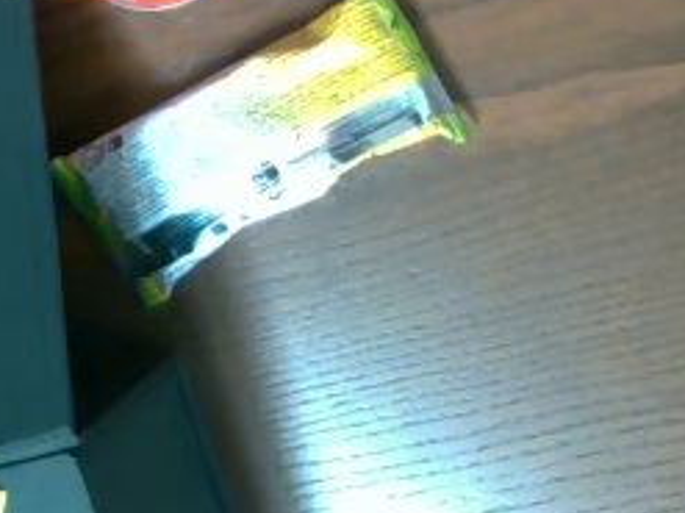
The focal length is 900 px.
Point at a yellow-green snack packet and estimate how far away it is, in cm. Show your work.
Position in the image: (334, 101)
Edges: (106, 242), (422, 52)
Size in the image = sqrt((422 - 106)**2 + (242 - 52)**2) = 369 px
Actual size ~ 11.5 cm
Distance = focal length * actual size / size in the image = 900 * 11.5 / 369 = 28.0 cm
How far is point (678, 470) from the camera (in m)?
0.272
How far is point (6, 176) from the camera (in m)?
0.254
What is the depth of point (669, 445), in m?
0.272
